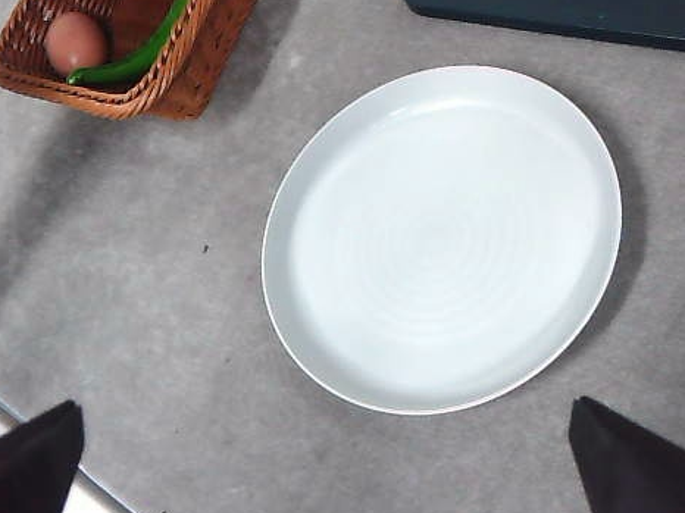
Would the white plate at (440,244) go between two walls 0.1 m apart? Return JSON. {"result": false}
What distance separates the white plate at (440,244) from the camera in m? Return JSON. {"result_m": 0.340}
